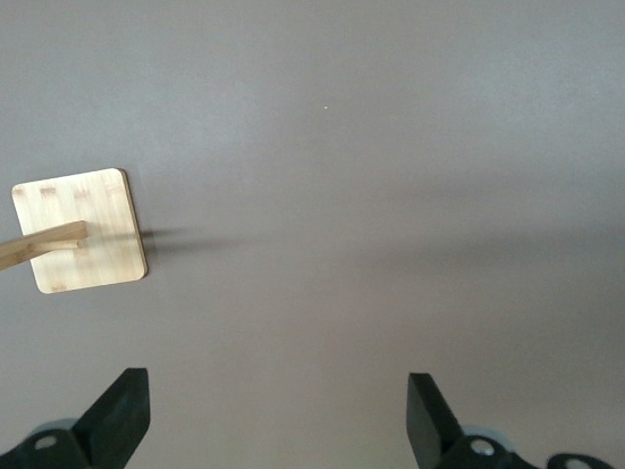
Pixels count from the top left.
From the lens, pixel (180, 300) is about 64 cm away.
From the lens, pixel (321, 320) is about 64 cm away.
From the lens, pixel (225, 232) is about 62 cm away.
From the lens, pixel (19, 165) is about 60 cm away.
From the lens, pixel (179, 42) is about 57 cm away.
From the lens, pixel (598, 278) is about 63 cm away.
